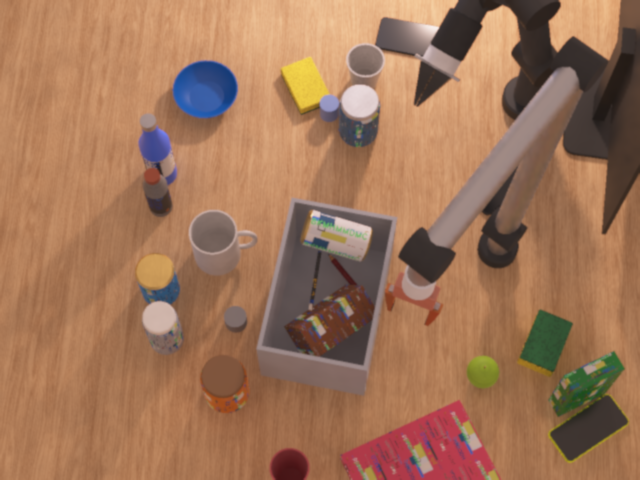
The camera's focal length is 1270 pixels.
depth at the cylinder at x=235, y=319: 7.9ft.
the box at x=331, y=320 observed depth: 7.5ft.
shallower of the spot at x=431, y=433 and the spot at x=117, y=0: The spot at x=431, y=433.
